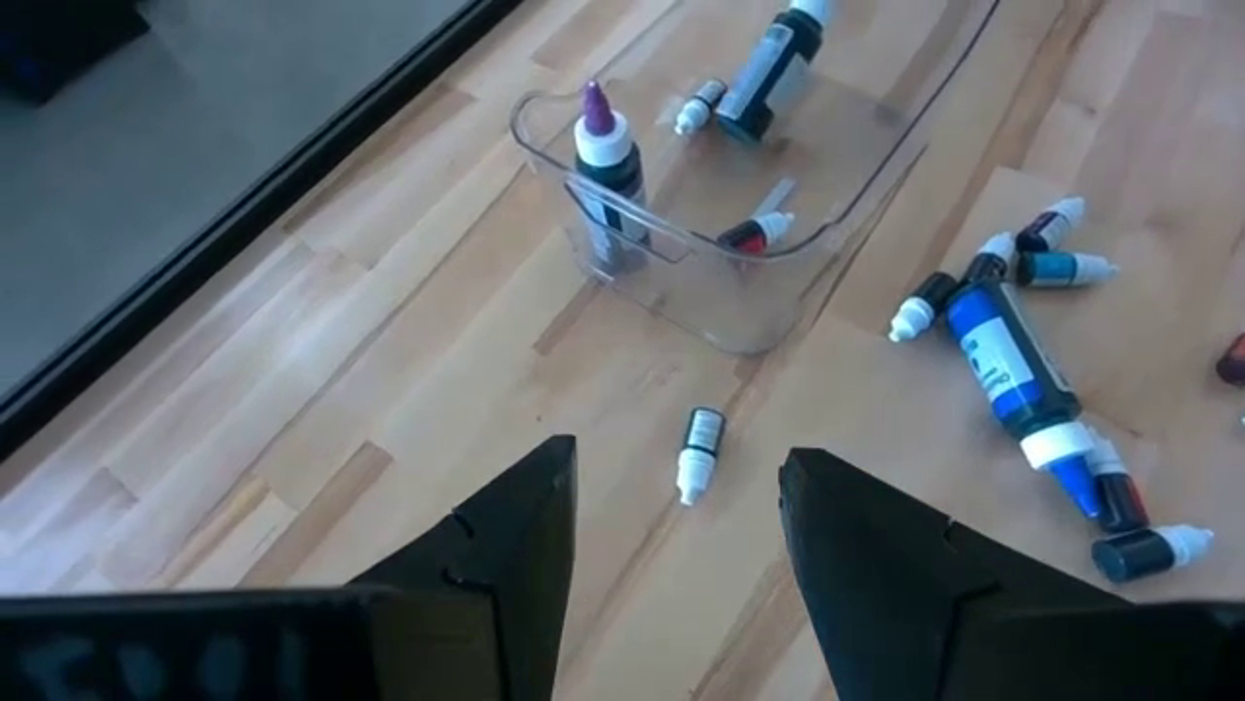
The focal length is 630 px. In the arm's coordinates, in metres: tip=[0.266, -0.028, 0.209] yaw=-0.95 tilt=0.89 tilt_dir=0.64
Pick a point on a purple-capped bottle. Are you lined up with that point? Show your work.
Purple-capped bottle: pixel (607, 164)
Spot straight below the gripper: (663, 631)
Gap right in the image ≈ -0.024 m
Gap up in the image ≈ 0.190 m
Image right, in the arm's axes = (cos(yaw), sin(yaw)) = (cos(-0.95), sin(-0.95)) = (0.582, -0.813)
Image up, in the arm's axes = (-sin(yaw), cos(yaw)) = (0.813, 0.582)
Move = gap right · image right + gap up · image up = -0.024 · (0.582, -0.813) + 0.190 · (0.813, 0.582) = (0.141, 0.130) m
Goal = tip + move = (0.266, -0.028) + (0.141, 0.130) = (0.407, 0.102) m
Distance to move = √(0.141² + 0.130²) = 0.192 m
Lined up (within 0.02 m)? 0.192 ≥ 0.02, so no
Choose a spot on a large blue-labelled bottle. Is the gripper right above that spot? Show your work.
Large blue-labelled bottle: pixel (1002, 351)
Spot straight below the gripper: (663, 631)
Gap right in the image ≈ 0.169 m
Gap up in the image ≈ 0.121 m
Image right, in the arm's axes = (cos(yaw), sin(yaw)) = (cos(-0.95), sin(-0.95)) = (0.582, -0.813)
Image up, in the arm's axes = (-sin(yaw), cos(yaw)) = (0.813, 0.582)
Move = gap right · image right + gap up · image up = 0.169 · (0.582, -0.813) + 0.121 · (0.813, 0.582) = (0.197, -0.067) m
Goal = tip + move = (0.266, -0.028) + (0.197, -0.067) = (0.463, -0.095) m
Distance to move = √(0.197² + (-0.067)²) = 0.208 m
Lined up (within 0.02 m)? 0.208 ≥ 0.02, so no
